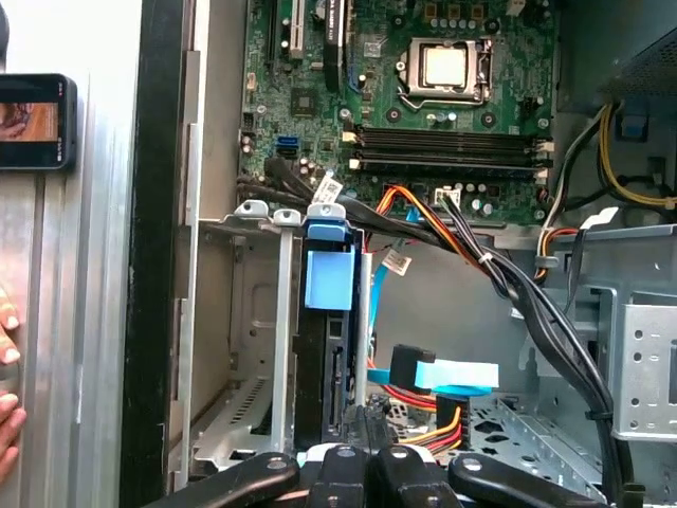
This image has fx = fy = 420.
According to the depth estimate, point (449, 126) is 32.9 centimetres from the camera.
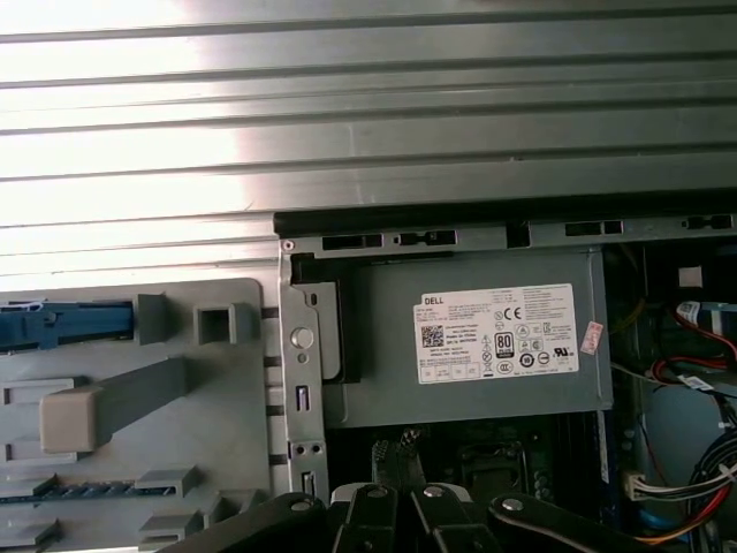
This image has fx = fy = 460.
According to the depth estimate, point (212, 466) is 36.1 centimetres from the camera.
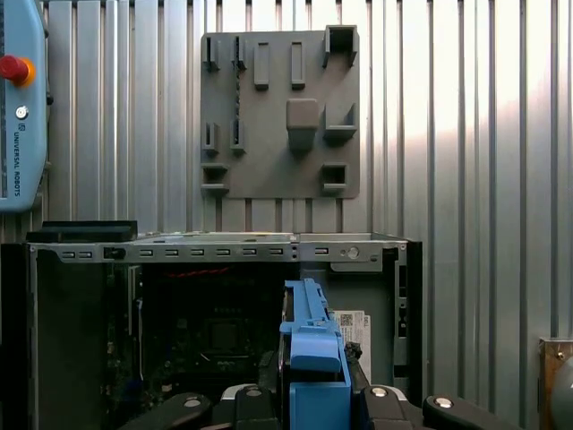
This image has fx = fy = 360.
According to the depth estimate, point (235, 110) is 44.8 centimetres from the camera.
